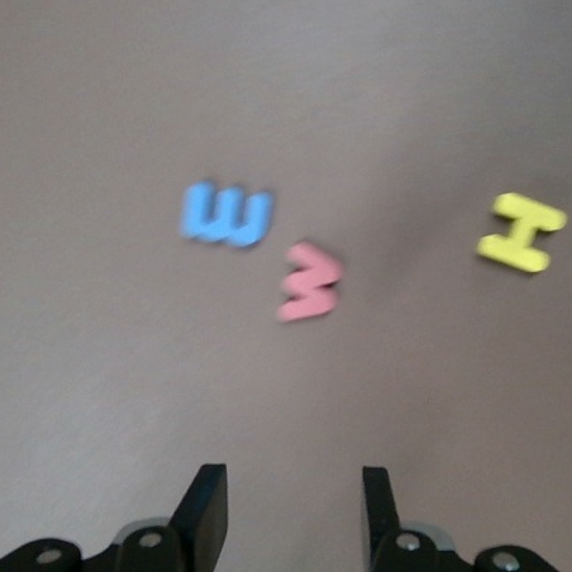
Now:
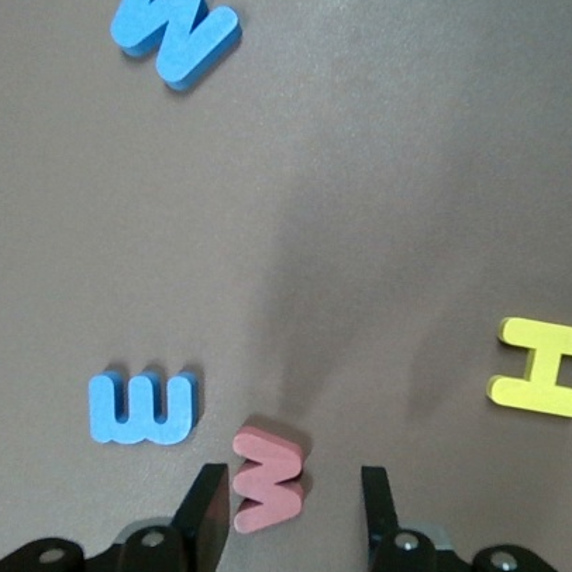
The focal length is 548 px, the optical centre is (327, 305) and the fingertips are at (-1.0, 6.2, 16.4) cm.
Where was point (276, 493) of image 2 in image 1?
[316, 293]
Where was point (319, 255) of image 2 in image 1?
[375, 124]
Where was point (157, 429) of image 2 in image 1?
[235, 231]
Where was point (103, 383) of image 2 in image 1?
[196, 193]
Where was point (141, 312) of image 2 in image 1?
[236, 142]
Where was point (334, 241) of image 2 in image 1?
[388, 116]
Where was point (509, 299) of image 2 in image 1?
[506, 180]
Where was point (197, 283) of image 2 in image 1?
[283, 129]
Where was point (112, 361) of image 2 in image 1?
[206, 176]
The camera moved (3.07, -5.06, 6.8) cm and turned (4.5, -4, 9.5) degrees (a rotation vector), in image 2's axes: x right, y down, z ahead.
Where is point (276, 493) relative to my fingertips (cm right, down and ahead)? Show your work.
Same point in image 1: (316, 293)
Lens distortion: small
Without the rotation = (316, 293) rotated by (-4.5, 4, -9.5) degrees = (356, 335)
Disparity in y = 335 − 493 = -158 px
Pixels from centre = 335 − 305 = 30 px
Depth = (focal length × move down − pixels from centre × move ahead) ÷ disparity = (548 × (-5.06) − 30 × 6.8) ÷ (-158) = (-2772.88 − 204) ÷ (-158) = -2976.88 ÷ (-158) = 18.8 cm
Right of the camera = (x − centre x) × depth ÷ focal length = (276 − 327) × 18.8 ÷ 548 = -1.7 cm
Down from the camera = (y − centre y) × depth ÷ focal length = (493 − 305) × 18.8 ÷ 548 = 6.4 cm
Offset = (right, down, depth) − fingertips = (-1.7, 6.4, 18.8) − (-1.0, 6.2, 16.4) = (-0.7, 0.2, 2.4) cm
Would the fingertips close on that exact spot? no
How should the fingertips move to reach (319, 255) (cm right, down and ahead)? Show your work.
Same point in image 1: (375, 124)
Lens distortion: small
Without the rotation = (375, 124) rotated by (-4.5, 4, -9.5) degrees = (385, 161)
Disparity in y = 161 − 255 = -94 px
Pixels from centre = 161 − 305 = -144 px
Depth = (focal length × move down − pixels from centre × move ahead) ÷ disparity = (548 × (-5.06) − (-144) × 6.8) ÷ (-94) = (-2772.88 − (-979.2)) ÷ (-94) = -1793.68 ÷ (-94) = 19.1 cm
Right of the camera = (x − centre x) × depth ÷ focal length = (319 − 327) × 19.1 ÷ 548 = -0.3 cm
Down from the camera = (y − centre y) × depth ÷ focal length = (255 − 305) × 19.1 ÷ 548 = -1.7 cm
Offset = (right, down, depth) − fingertips = (-0.3, -1.7, 19.1) − (-1.0, 6.2, 16.4) = (0.7, -7.9, 2.7) cm
Would the fingertips close on that exact spot? no
